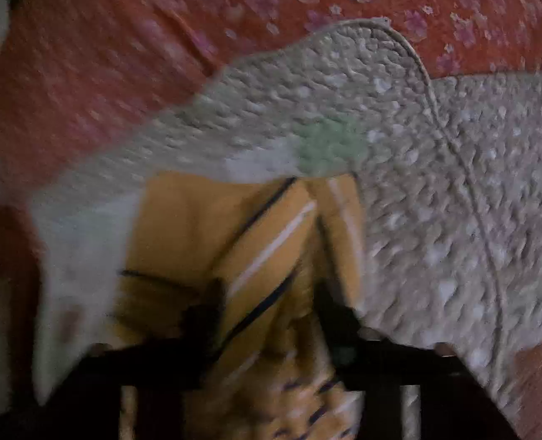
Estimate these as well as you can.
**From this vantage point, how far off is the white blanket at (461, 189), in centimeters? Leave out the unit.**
16.5

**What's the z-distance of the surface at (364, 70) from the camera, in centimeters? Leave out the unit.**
22.7

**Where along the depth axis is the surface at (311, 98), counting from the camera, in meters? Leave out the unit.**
0.260

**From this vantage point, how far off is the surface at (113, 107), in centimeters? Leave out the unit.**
30.9

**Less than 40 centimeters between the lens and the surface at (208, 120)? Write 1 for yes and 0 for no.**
1

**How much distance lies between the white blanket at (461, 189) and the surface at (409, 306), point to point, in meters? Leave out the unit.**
0.105

